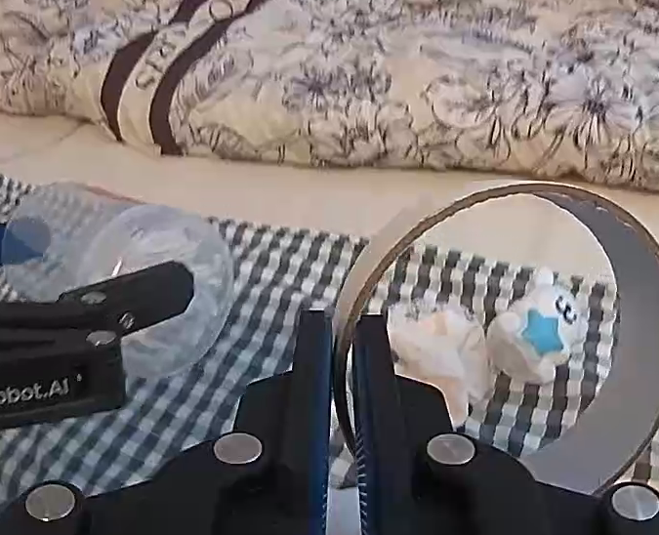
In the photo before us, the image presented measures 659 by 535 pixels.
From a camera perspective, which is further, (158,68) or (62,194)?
(158,68)

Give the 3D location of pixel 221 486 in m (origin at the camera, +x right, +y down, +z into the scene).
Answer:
(-0.014, 0.030, 0.077)

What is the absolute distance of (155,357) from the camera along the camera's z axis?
0.691ft

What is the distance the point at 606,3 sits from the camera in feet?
1.95

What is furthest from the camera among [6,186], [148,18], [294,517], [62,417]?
[148,18]

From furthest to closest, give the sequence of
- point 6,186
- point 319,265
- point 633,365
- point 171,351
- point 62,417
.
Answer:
point 6,186, point 319,265, point 171,351, point 633,365, point 62,417

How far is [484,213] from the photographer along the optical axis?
1.629 ft

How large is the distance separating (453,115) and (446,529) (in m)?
0.48

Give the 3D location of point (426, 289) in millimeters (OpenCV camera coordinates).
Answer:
(71, 17, 440)

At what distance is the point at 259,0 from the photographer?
0.76 meters

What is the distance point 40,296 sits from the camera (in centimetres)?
20.9

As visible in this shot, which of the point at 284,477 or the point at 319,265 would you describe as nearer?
the point at 284,477

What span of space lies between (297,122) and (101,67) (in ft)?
1.00

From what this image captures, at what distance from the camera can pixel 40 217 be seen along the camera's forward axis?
0.23m

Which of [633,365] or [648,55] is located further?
[648,55]

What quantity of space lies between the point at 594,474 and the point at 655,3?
590mm

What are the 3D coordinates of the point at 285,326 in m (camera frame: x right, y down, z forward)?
(-0.031, 0.043, 0.433)

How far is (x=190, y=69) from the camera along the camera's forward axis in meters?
0.67

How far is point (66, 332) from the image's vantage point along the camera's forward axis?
0.470 ft

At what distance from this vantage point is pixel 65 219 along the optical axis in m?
0.22

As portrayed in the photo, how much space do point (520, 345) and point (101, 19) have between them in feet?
2.50

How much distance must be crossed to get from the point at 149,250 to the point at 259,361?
214mm

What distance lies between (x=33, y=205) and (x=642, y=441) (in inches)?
9.58
